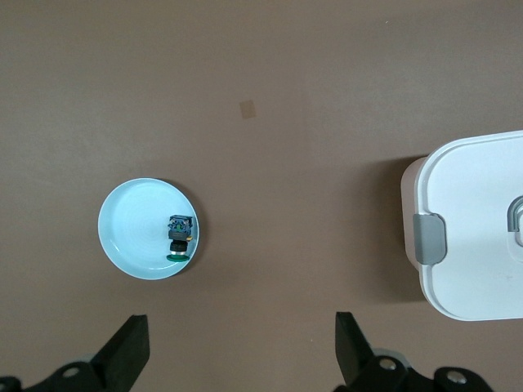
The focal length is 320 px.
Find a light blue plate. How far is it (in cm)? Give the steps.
Position in the image: (126, 229)
Endpoints: (98, 229), (199, 229)
Size in the image = 199 - 98 = 101 px
Physical size ~ 18.6 cm
Depth = focal length * physical size / size in the image = 320 * 18.6 / 101 = 58.9 cm
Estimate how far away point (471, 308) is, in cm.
40.0
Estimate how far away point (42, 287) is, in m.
0.610
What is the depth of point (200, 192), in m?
0.563
